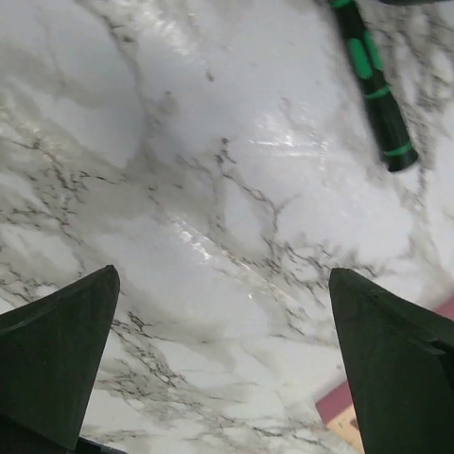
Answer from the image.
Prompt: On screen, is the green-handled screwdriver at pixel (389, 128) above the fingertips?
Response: yes

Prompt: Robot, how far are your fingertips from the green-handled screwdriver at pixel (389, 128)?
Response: approx. 5.3 inches

